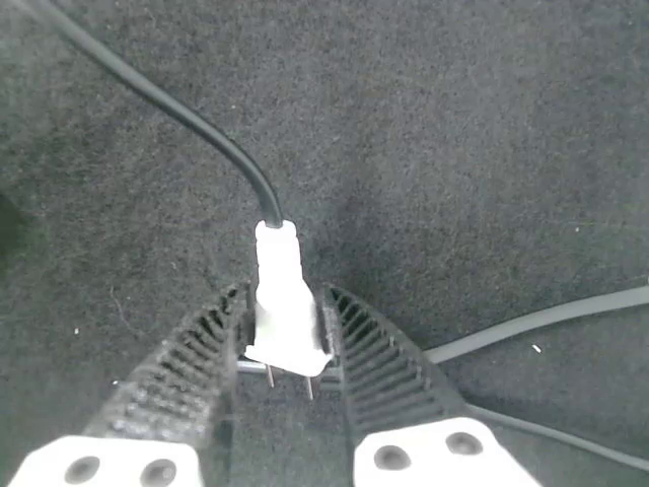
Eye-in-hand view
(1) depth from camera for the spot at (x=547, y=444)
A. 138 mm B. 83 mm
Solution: A
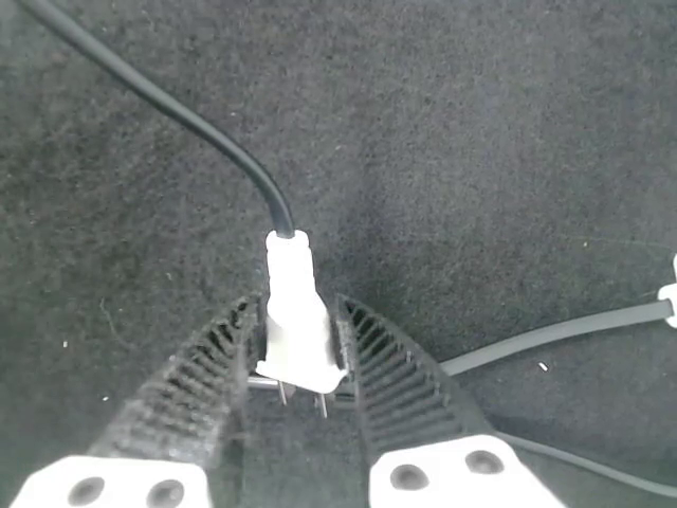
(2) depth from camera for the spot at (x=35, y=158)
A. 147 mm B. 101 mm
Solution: A
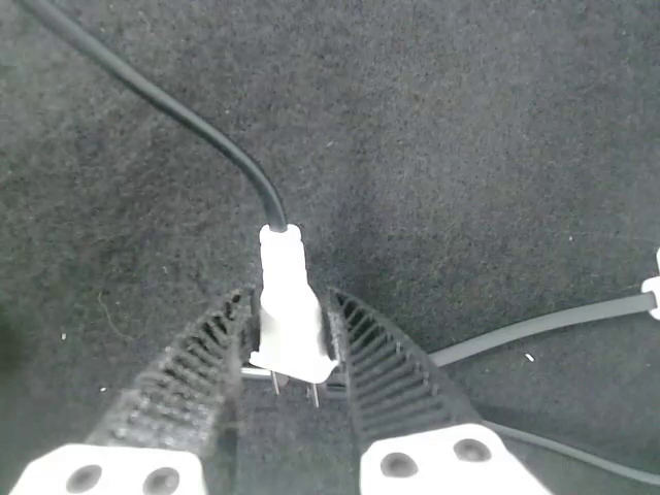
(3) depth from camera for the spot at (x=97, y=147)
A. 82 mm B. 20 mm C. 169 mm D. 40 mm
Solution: C
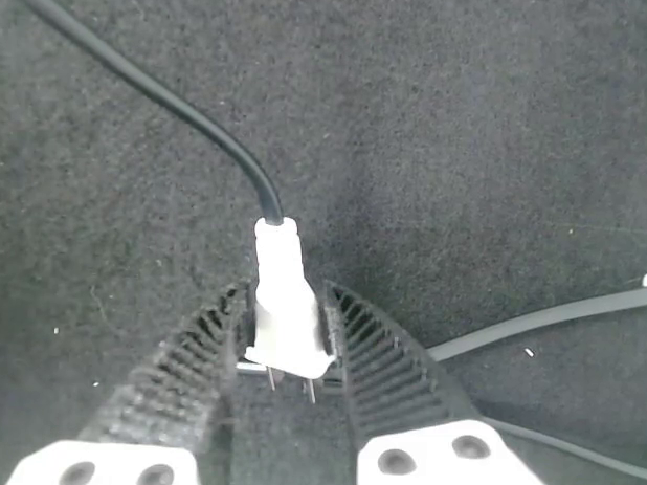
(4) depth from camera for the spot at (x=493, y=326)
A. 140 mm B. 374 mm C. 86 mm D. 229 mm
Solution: A
